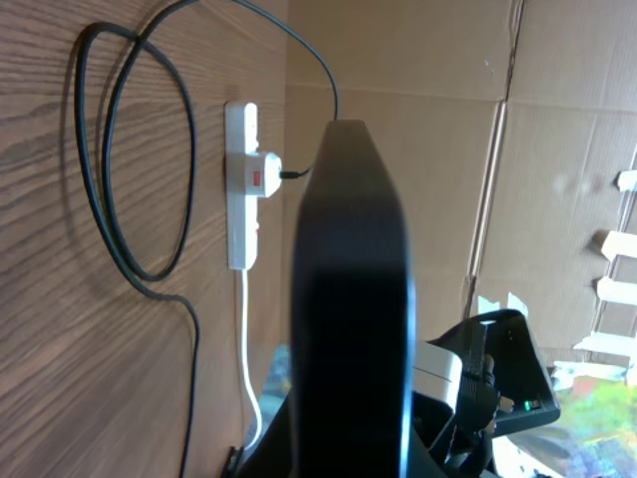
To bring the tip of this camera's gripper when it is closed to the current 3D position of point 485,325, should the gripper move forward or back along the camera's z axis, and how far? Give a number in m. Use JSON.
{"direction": "forward", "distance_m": 0.158}

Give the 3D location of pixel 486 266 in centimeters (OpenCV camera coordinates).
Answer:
(38.2, 6.2, 95.5)

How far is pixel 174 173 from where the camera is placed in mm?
375

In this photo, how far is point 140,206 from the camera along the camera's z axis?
12.68 inches

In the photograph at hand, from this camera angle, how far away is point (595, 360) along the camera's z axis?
1.003 meters

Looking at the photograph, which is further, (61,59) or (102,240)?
(102,240)

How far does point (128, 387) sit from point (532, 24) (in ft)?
2.936

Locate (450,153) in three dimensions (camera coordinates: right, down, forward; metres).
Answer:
(0.277, -0.179, 0.885)

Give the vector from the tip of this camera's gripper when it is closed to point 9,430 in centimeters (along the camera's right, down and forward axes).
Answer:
(-15.1, 5.7, 11.7)

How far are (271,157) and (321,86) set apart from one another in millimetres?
419

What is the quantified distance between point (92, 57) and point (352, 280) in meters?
0.262

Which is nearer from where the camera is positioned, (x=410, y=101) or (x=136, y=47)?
(x=136, y=47)

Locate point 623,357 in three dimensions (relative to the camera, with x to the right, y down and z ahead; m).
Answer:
(0.744, 0.290, 0.994)

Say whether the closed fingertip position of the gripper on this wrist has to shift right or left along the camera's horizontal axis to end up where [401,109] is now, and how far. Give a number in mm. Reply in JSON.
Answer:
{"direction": "right", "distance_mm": 164}

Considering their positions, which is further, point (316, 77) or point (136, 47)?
point (316, 77)

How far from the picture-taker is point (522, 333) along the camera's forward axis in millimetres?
239

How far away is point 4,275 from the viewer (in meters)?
0.203

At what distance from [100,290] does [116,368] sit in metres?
0.061

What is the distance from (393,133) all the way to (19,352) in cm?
78.2

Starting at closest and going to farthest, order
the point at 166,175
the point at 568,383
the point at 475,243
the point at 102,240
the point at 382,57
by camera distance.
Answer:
the point at 102,240 < the point at 166,175 < the point at 382,57 < the point at 475,243 < the point at 568,383

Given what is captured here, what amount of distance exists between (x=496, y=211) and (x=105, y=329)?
0.826 metres

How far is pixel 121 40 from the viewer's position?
280mm

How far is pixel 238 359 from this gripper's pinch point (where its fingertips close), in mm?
572

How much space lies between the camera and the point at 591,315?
967mm

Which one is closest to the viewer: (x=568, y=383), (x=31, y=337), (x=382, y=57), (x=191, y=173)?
(x=31, y=337)

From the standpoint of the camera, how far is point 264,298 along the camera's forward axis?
781 mm

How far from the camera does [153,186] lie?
0.338 m
